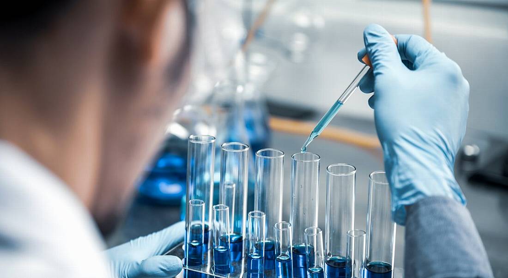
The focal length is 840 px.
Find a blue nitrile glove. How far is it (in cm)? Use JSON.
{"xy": [416, 116], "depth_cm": 71.3}
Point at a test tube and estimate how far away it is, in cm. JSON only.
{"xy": [269, 195], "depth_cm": 74.8}
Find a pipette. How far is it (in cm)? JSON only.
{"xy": [339, 102], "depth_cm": 76.8}
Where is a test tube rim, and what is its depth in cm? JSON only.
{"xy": [269, 157], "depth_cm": 73.8}
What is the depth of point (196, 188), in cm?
77.0
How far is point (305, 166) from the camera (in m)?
0.729
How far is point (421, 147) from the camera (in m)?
0.693
